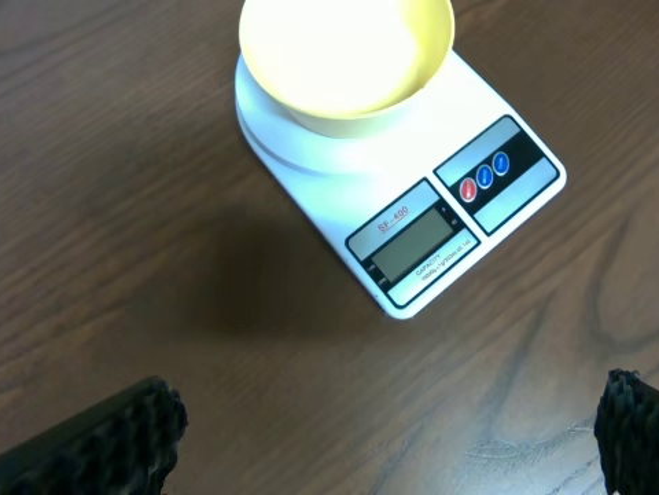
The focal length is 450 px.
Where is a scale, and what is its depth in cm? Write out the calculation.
Position in the image: (418, 193)
Endpoints: (302, 208), (468, 66)
Span in the image = √((468 - 302)² + (208 - 66)²) = 218 px
Real span ≈ 15.0 cm
Depth = focal length × real span / span in the image = 450 × 15.0 / 218 = 31.0 cm
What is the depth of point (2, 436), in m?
0.265
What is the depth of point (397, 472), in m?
0.260
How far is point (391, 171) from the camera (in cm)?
28.7
